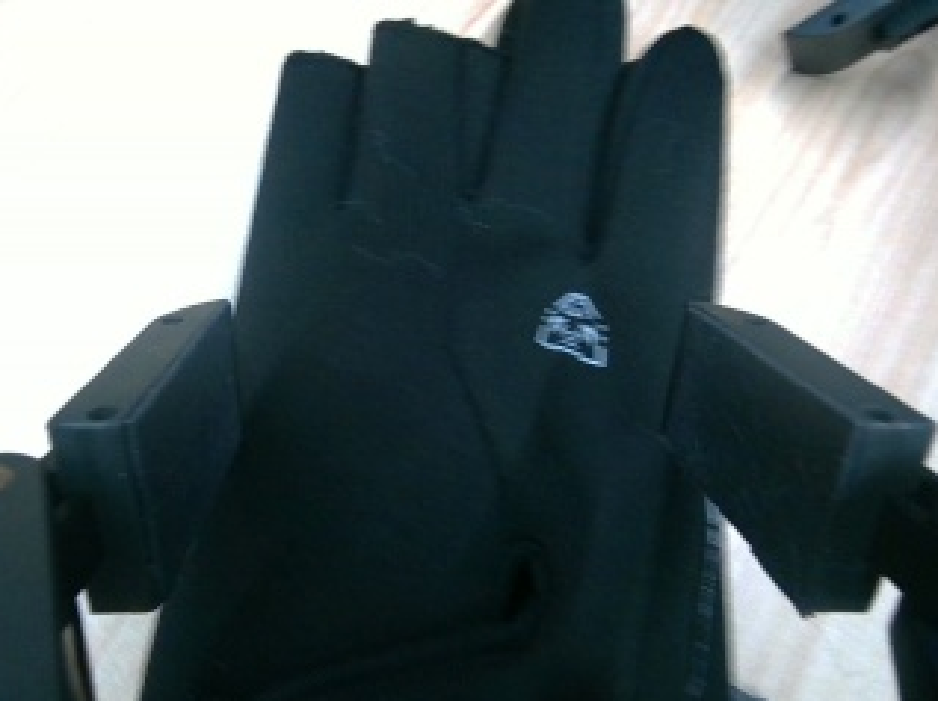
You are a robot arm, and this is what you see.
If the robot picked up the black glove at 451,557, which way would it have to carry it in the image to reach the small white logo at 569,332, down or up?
Up.
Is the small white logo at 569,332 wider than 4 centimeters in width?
No.
